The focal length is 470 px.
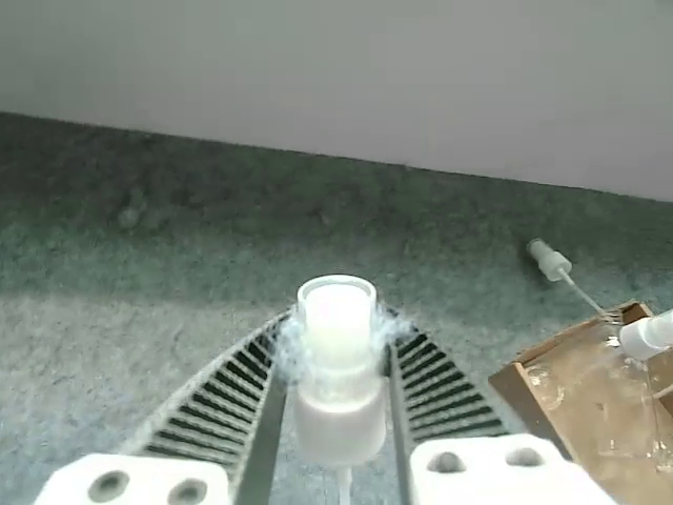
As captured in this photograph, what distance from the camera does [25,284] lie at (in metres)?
0.332

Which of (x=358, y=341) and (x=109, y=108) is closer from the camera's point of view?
(x=358, y=341)

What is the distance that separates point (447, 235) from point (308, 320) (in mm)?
347

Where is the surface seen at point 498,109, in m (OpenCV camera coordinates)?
(0.146, -0.127, 0.428)

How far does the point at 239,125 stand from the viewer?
43.1cm

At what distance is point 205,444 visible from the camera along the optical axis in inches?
3.42

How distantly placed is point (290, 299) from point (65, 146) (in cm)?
22.7

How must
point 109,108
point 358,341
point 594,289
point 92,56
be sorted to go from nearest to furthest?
1. point 358,341
2. point 92,56
3. point 109,108
4. point 594,289

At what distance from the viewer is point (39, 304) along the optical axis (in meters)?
0.328

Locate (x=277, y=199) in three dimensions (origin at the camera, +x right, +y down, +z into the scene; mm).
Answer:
(-53, -46, 422)

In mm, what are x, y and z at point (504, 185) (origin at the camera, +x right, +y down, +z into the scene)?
(176, -68, 499)

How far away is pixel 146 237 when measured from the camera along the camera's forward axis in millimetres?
373

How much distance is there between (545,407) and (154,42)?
39.9 centimetres

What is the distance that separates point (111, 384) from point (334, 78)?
28.3cm

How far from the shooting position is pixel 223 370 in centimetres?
10.6

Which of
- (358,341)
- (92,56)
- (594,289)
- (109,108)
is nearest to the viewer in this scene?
(358,341)

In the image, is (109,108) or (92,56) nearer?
(92,56)

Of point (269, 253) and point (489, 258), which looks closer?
point (269, 253)

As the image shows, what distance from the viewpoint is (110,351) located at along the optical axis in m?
0.323

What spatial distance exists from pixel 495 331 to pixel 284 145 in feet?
0.844

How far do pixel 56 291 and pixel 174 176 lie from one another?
131mm

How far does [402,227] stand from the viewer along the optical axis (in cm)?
43.9

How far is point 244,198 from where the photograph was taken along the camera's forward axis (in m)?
0.413
